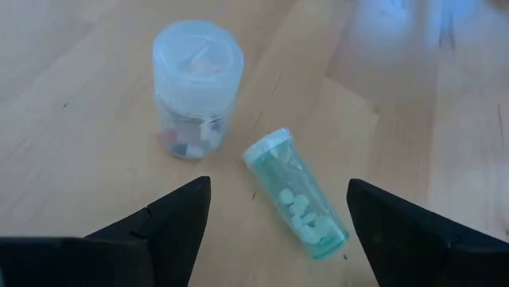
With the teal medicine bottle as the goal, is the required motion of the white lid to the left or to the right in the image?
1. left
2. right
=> 2
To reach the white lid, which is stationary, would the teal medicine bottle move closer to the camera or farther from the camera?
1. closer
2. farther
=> 1
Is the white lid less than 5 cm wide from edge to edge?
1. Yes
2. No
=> 1
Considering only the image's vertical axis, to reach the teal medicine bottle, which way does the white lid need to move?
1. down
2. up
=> 1
